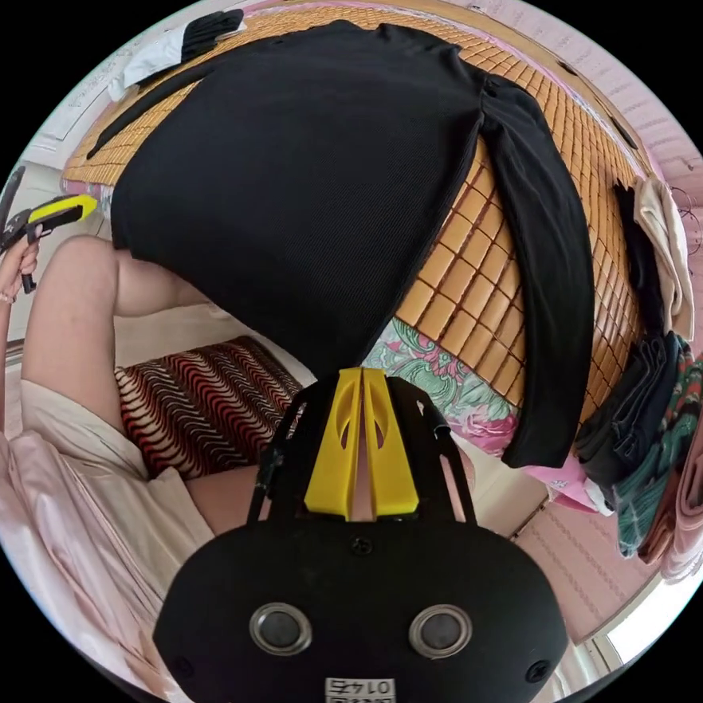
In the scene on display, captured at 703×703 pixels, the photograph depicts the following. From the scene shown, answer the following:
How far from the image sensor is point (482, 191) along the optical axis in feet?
0.735

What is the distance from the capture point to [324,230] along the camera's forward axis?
0.237 m

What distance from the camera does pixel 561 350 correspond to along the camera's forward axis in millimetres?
235

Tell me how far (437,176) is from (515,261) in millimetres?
149

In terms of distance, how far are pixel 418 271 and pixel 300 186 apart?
7.07 inches

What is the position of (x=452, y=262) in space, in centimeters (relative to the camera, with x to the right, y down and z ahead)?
(12.1, -11.0, 24.3)

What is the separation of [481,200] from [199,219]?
1.252ft

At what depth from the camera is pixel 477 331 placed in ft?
0.822

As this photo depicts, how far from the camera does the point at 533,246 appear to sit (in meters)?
0.221

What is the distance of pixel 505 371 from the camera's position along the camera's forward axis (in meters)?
0.253

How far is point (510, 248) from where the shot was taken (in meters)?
0.233

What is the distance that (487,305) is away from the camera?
24.6 cm

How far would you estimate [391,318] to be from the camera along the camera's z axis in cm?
25.7

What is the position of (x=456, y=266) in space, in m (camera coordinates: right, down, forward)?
(0.126, -0.105, 0.243)

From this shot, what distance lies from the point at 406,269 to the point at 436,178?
0.135 metres

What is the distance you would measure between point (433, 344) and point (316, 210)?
0.700 feet

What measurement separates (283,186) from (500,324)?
0.325 meters

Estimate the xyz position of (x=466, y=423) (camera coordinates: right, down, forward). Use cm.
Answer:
(16.1, 9.9, 27.5)
